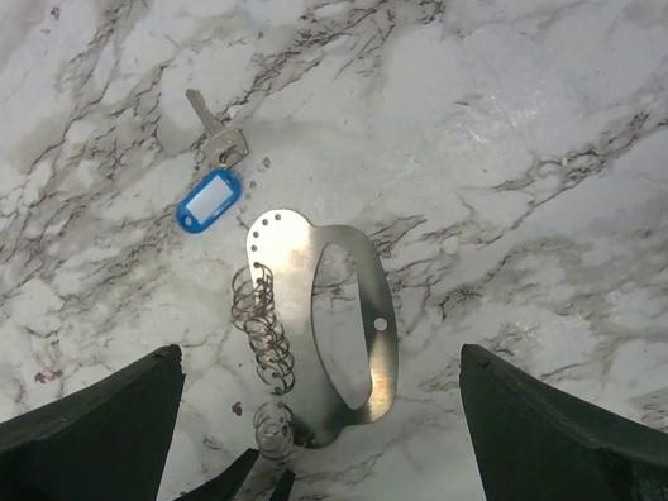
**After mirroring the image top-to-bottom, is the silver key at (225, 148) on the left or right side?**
left

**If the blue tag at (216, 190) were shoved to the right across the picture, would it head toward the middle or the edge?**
the middle

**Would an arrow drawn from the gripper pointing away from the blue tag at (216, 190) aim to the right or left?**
right

